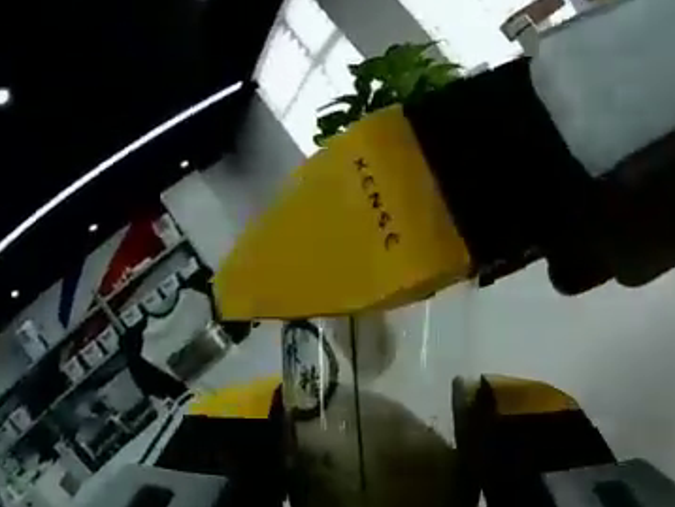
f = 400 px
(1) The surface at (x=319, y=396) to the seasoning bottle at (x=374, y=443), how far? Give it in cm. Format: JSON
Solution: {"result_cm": 1.6}
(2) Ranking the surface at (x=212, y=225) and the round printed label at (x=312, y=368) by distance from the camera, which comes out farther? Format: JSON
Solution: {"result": "surface at (x=212, y=225)"}
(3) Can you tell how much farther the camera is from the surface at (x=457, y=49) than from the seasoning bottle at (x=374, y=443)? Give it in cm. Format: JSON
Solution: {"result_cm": 216.9}
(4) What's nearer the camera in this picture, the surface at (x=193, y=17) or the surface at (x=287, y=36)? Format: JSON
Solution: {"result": "surface at (x=193, y=17)"}
